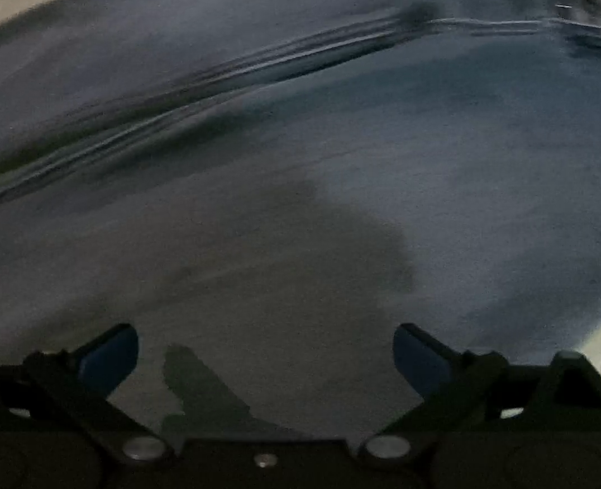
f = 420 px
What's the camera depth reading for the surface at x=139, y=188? 212 millimetres
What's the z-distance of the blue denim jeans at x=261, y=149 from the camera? 212 millimetres
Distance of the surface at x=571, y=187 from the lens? 208 millimetres
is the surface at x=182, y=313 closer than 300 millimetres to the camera yes
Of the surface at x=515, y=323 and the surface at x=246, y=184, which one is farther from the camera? the surface at x=246, y=184
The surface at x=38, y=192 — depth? 211 millimetres
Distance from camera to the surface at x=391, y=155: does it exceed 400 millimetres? no
